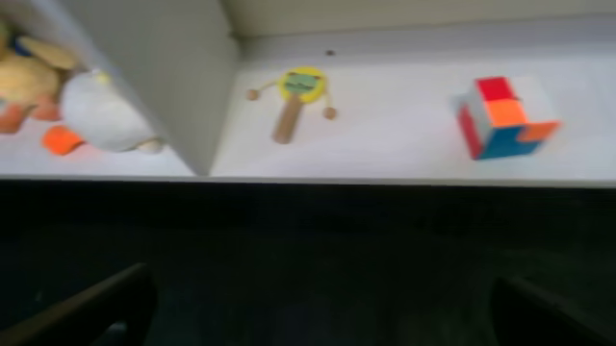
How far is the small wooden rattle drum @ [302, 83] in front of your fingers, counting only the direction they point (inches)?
Roughly 10.7 in.
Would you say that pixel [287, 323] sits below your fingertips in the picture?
Yes.
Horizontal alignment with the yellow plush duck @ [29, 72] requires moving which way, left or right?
For the yellow plush duck @ [29, 72], it's left.
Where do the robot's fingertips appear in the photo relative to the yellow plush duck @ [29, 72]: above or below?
The robot's fingertips appear below the yellow plush duck @ [29, 72] in the photo.
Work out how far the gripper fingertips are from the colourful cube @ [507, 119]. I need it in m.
Close to 0.217 m.
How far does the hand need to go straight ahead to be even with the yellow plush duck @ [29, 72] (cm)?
29.3 cm ahead.
